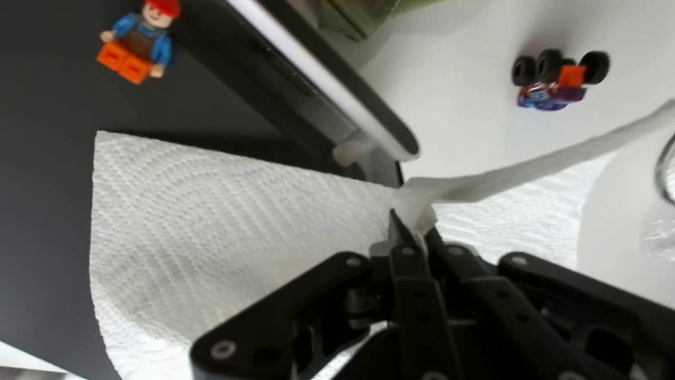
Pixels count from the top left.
[INFO] farther object (the dark-wheeled toy truck near (554, 95) | the paper towel sheet near (211, 221)): the dark-wheeled toy truck
[INFO] lens-to-point (434, 129) distance: 41.1cm
[INFO] depth reading for point (326, 229): 17.1cm
[INFO] point (175, 292) depth estimate: 17.9cm
[INFO] point (183, 17) distance to camera: 15.4cm
